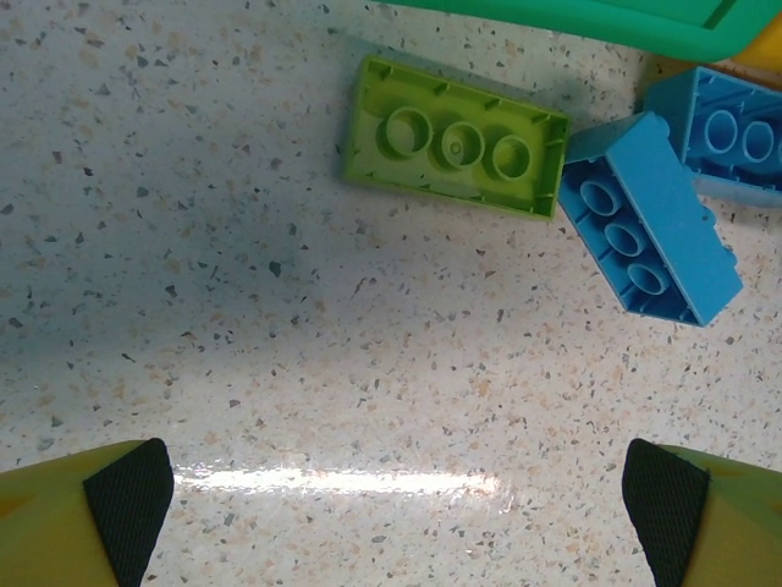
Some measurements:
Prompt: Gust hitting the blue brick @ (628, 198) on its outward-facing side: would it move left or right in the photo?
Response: left

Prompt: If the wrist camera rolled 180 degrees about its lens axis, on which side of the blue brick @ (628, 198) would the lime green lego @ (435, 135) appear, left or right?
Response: right

